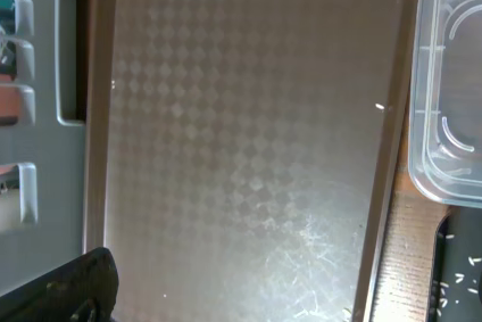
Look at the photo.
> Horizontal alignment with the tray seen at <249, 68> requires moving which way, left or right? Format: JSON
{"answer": "left"}
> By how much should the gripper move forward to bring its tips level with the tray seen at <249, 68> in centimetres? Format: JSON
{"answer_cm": 24.4}
